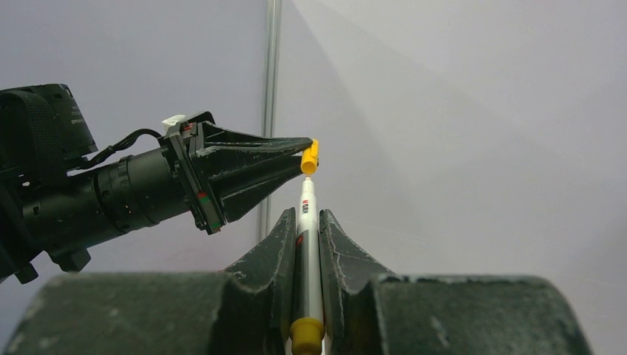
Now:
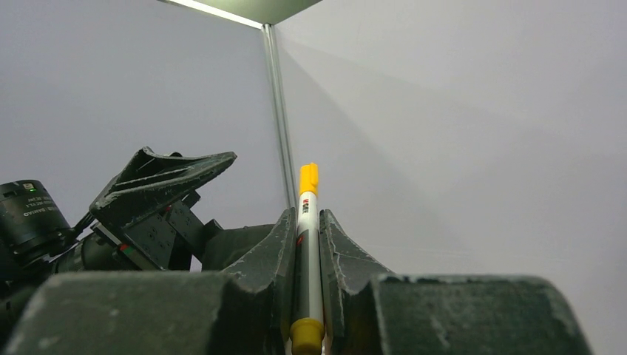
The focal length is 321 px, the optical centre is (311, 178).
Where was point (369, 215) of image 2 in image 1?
[345, 189]
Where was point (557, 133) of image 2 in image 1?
[546, 142]
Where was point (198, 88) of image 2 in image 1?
[190, 16]
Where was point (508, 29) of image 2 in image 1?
[526, 28]
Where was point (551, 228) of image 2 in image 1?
[517, 230]
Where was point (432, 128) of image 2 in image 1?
[427, 113]
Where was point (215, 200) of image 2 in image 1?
hidden
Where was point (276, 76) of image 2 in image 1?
[274, 25]
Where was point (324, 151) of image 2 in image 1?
[311, 116]
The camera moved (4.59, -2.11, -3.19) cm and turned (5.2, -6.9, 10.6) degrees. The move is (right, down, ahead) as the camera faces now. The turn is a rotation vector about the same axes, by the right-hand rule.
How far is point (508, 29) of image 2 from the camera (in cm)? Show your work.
In image 1: (526, 28)
Lens distortion: small
With the camera's turn undone = (526, 28) rotated by (-5.2, 6.9, -10.6) degrees = (544, 9)
Shift in x = 544 − 508 = 36 px
Pixels from centre = 544 − 311 = 233 px
Depth = (focal length × move right − pixels from centre × move ahead) / shift = (321 × 4.59 − 233 × (-3.19)) / 36 = (1473.39 − (-743.27)) / 36 = 2216.66 / 36 = 61.6 cm
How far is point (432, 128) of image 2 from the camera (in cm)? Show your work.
In image 1: (427, 113)
Lens distortion: small
With the camera's turn undone = (427, 113) rotated by (-5.2, 6.9, -10.6) degrees = (458, 116)
Shift in x = 458 − 432 = 26 px
Pixels from centre = 458 − 311 = 147 px
Depth = (focal length × move right − pixels from centre × move ahead) / shift = (321 × 4.59 − 147 × (-3.19)) / 26 = (1473.39 − (-468.93)) / 26 = 1942.32 / 26 = 74.7 cm
